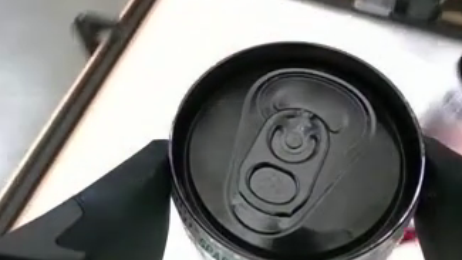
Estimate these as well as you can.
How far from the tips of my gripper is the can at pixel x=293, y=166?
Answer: roughly 13 mm
